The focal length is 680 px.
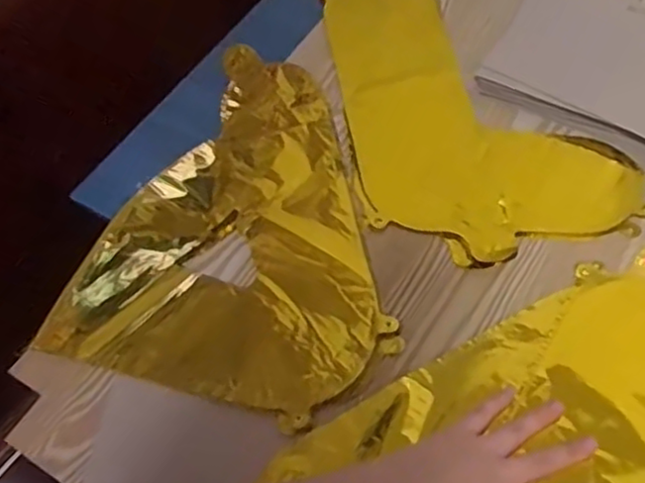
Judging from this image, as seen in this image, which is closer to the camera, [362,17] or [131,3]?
[362,17]

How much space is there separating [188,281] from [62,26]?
573 millimetres

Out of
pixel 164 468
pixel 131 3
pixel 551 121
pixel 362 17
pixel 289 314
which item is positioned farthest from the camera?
pixel 131 3

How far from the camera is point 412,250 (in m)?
0.601

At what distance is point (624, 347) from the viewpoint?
52.8 centimetres

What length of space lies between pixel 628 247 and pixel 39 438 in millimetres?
516

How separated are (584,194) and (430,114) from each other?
0.172 metres

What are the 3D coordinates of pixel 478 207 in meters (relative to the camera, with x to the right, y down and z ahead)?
(0.142, -0.031, 0.616)

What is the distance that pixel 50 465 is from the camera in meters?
0.531

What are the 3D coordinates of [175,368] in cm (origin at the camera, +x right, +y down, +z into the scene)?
(-12.1, 10.5, 55.8)

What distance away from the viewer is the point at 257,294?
1.941 ft

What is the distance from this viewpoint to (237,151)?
0.679 metres

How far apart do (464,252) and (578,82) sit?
0.803 feet

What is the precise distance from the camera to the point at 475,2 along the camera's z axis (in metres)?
0.770

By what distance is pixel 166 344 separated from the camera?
572 mm

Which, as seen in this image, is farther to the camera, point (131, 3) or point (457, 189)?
point (131, 3)

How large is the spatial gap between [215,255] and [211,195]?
7.0cm

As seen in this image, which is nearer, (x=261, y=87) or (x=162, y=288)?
(x=162, y=288)

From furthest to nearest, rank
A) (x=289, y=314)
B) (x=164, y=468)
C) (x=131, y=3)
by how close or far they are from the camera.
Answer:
(x=131, y=3) > (x=289, y=314) > (x=164, y=468)

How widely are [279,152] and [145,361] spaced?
0.776ft

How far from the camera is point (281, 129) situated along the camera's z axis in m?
0.682

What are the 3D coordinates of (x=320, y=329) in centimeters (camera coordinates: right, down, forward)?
(-0.2, 7.3, 56.2)

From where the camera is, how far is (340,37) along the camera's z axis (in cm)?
75.2
